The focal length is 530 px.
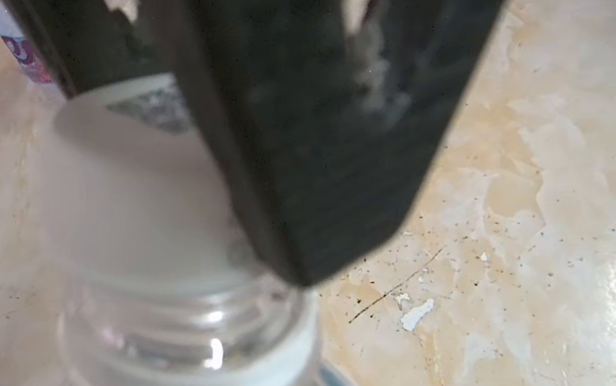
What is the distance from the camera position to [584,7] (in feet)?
1.322

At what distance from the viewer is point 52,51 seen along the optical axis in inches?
2.27

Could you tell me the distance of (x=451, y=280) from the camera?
315mm

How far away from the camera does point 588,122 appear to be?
35.8 centimetres

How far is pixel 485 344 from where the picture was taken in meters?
0.298

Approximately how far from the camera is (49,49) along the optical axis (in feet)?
0.189

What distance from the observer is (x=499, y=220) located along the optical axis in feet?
1.085
